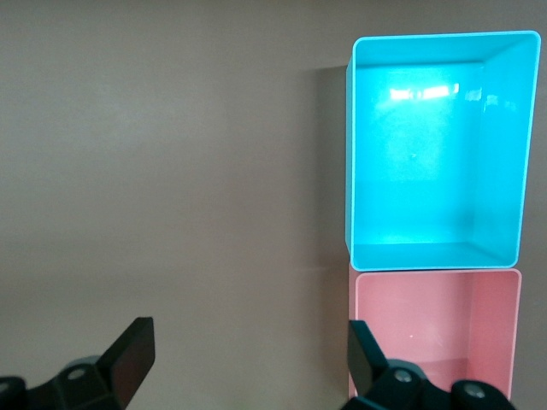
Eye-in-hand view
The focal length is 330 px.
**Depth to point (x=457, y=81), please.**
It's about 52.8 centimeters away.

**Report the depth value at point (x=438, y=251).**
The camera is 53.9 centimeters from point (x=438, y=251).

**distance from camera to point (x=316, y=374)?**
It's 61.9 centimeters away.

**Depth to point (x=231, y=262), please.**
Looks like 58.6 centimeters.

